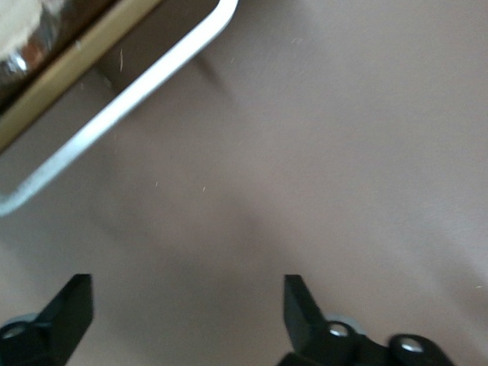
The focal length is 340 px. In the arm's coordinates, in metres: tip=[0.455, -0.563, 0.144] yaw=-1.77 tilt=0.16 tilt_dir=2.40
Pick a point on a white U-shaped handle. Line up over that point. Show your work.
White U-shaped handle: pixel (115, 107)
Going straight down, the gripper lands at: (212, 189)
Offset right in the image ~ -0.033 m
Offset up in the image ~ 0.085 m
Image right, in the arm's axes = (cos(yaw), sin(yaw)) = (cos(-1.77), sin(-1.77)) = (-0.198, -0.980)
Image up, in the arm's axes = (-sin(yaw), cos(yaw)) = (0.980, -0.198)
Move = offset right * image right + offset up * image up = -0.033 * (-0.198, -0.980) + 0.085 * (0.980, -0.198) = (0.090, 0.016) m
Goal = tip + move = (0.455, -0.563) + (0.090, 0.016) = (0.545, -0.547) m
Length of the move = sqrt(0.090**2 + 0.016**2) = 0.091 m
Lined up already (within 0.02 m)? 0.091 >= 0.02, so no
